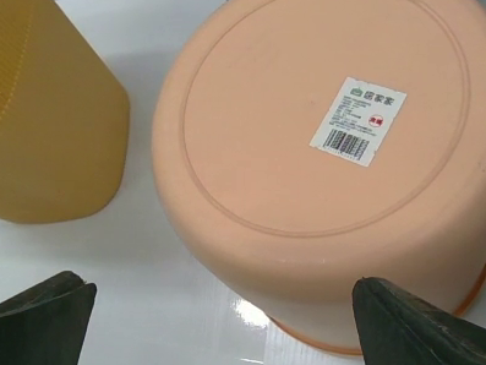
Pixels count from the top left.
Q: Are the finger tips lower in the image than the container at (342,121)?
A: Yes.
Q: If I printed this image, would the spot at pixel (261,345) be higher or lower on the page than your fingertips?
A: The spot at pixel (261,345) is lower in the image.
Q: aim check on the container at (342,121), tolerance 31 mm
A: no
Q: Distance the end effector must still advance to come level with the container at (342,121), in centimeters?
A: That'd be 11.5 cm.
